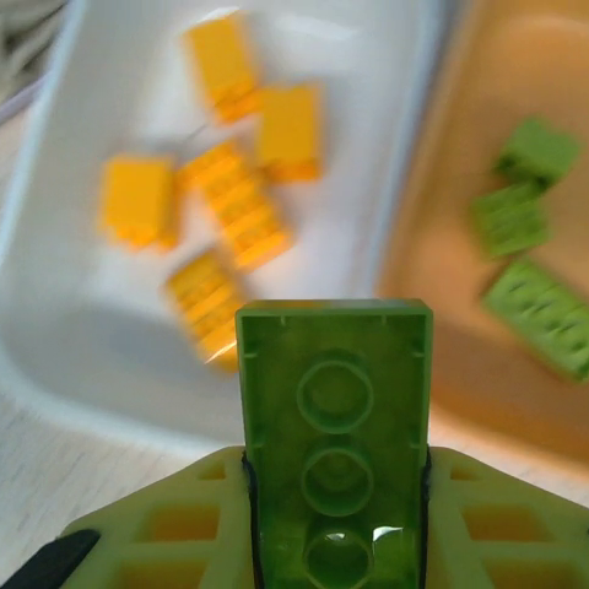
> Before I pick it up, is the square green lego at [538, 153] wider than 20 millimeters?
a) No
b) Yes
b) Yes
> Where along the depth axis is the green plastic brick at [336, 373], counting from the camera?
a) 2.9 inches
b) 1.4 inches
a) 2.9 inches
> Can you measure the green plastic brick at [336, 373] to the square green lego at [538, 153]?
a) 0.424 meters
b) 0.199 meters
b) 0.199 meters
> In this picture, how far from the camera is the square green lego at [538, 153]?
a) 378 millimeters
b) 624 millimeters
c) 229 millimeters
c) 229 millimeters
